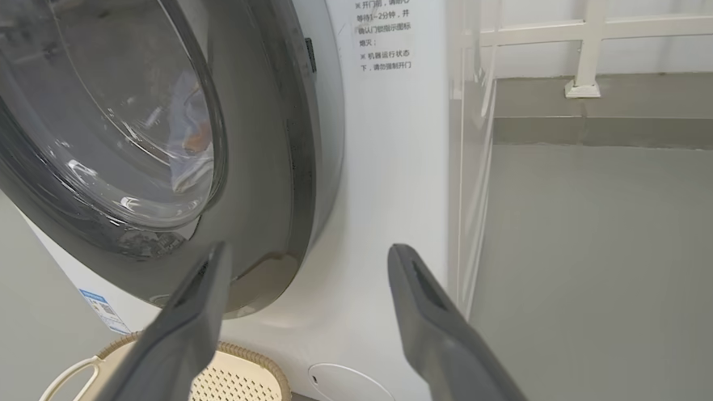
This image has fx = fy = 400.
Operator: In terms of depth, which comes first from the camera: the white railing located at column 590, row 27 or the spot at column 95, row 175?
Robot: spot at column 95, row 175
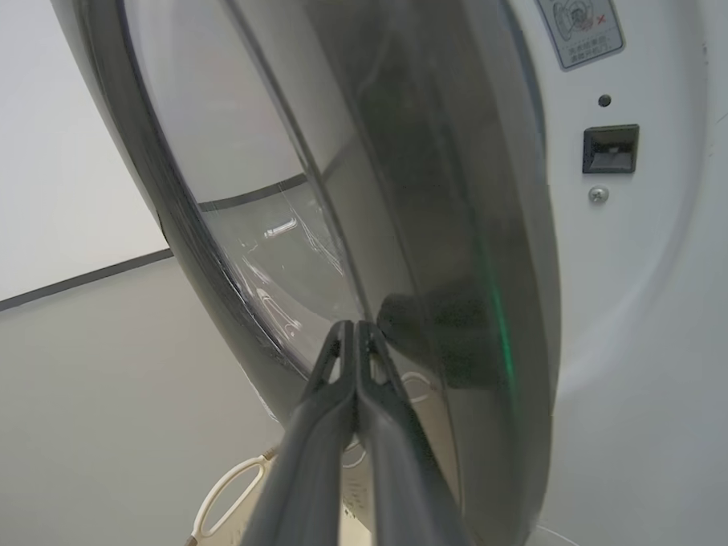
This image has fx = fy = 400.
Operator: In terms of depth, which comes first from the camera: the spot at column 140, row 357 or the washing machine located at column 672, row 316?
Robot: washing machine located at column 672, row 316
